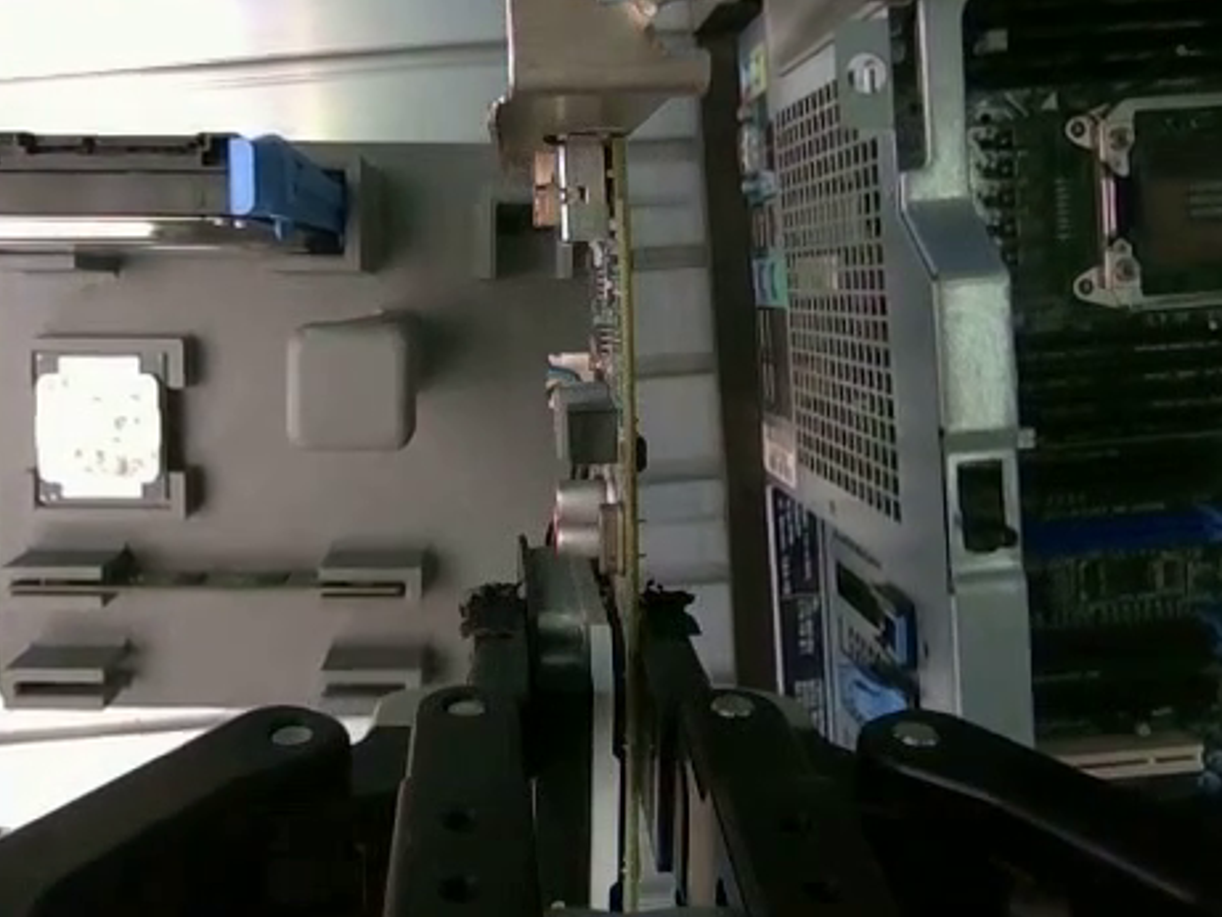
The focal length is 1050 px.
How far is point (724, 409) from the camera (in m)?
0.371
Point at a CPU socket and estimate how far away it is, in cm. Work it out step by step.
Position in the image: (1215, 178)
Endpoints: (1200, 96), (1213, 303)
Apparent size = sqrt((1213 - 1200)^2 + (303 - 96)^2) = 207 px
True size: about 7.3 cm
Depth = focal length * true size / apparent size = 1050 * 7.3 / 207 = 37.0 cm
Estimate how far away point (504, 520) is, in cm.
38.4
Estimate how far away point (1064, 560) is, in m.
0.374
